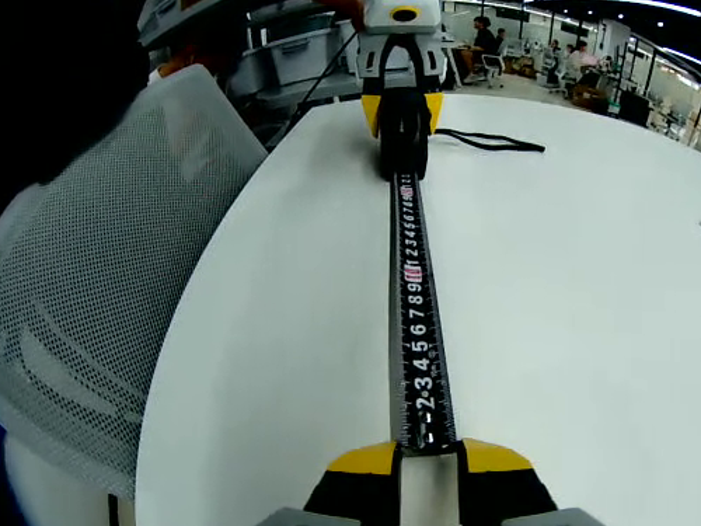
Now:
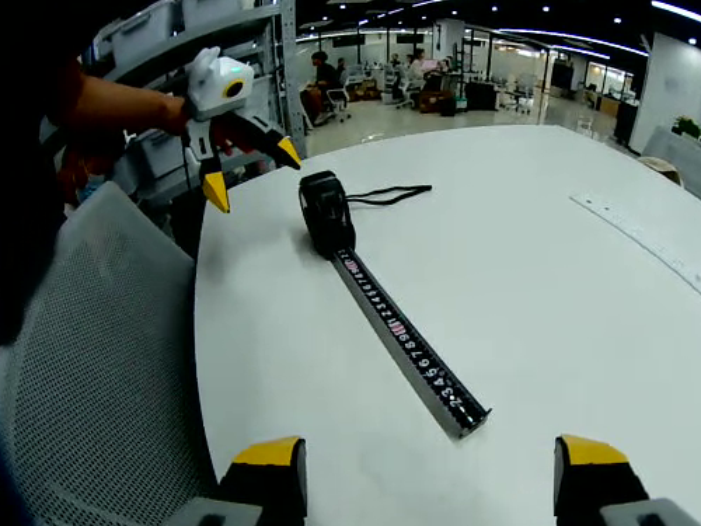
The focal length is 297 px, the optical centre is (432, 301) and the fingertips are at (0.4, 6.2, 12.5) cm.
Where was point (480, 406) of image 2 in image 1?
[451, 428]
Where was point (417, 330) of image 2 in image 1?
[434, 284]
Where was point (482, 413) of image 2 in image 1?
[451, 438]
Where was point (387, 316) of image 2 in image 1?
[411, 255]
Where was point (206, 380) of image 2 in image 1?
[206, 263]
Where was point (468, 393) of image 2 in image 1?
[449, 399]
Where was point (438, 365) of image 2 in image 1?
[433, 341]
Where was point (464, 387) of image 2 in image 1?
[448, 388]
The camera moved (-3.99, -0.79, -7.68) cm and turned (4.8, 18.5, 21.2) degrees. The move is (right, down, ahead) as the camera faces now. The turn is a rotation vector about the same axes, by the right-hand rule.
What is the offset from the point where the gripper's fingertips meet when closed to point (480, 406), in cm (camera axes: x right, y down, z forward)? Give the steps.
Match in image 1: (451, 428)
Lens distortion: small
Without the rotation = (451, 428) rotated by (-4.8, -18.5, -21.2) degrees = (407, 461)
Parallax in x = 407 - 480 = -73 px
Pixels from centre = 407 - 432 = -25 px
Depth = (focal length * move right - pixels from centre * move ahead) / parallax = (297 * (-3.99) - (-25) * (-7.68)) / (-73) = (-1185.03 - 192) / (-73) = -1377.03 / (-73) = 18.9 cm
Right of the camera ~ 3.2 cm
Down from the camera ~ 7.1 cm
Offset = (right, down, depth) - fingertips = (3.2, 7.1, 18.9) - (0.4, 6.2, 12.5) = (2.8, 0.9, 6.4) cm
If I closed now, would that point be between the fingertips? no
